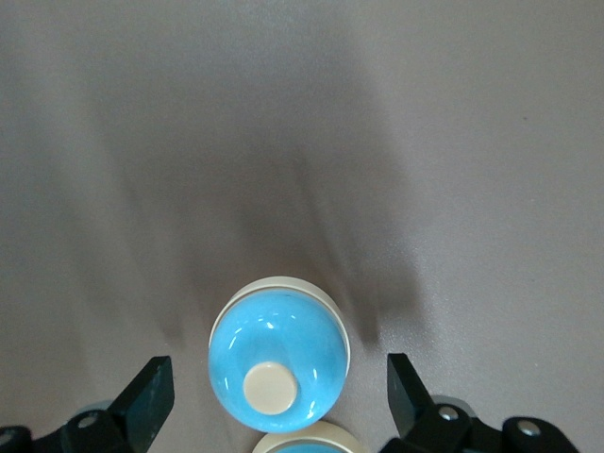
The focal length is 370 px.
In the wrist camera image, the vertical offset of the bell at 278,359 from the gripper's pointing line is 15 millimetres up.
